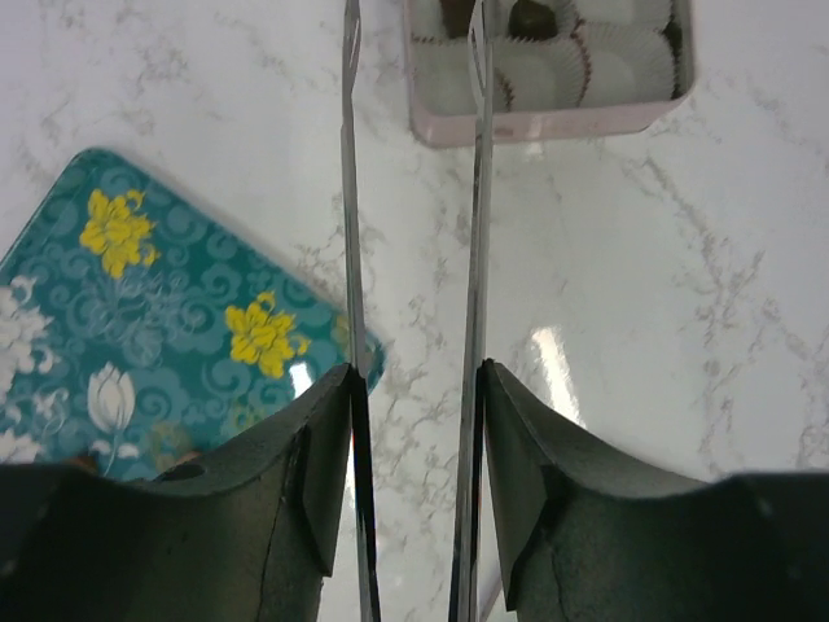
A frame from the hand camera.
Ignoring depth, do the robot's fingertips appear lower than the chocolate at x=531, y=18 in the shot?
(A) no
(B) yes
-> B
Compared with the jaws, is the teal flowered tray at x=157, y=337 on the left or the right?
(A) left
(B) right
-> A
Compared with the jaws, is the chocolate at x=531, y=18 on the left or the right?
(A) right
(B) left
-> A
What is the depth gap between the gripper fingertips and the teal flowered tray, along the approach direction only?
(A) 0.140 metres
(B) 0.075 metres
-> A
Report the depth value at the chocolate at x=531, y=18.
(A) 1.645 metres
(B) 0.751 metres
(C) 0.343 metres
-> C
